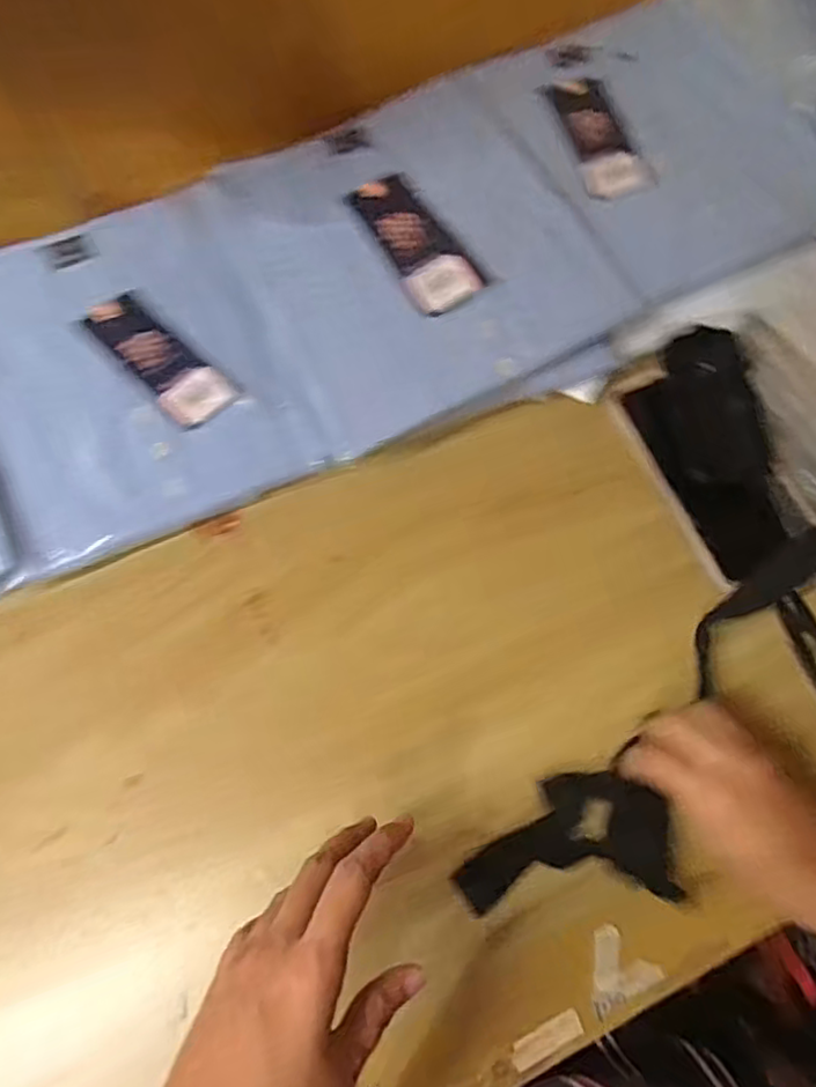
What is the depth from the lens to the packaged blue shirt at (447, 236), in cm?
49.6
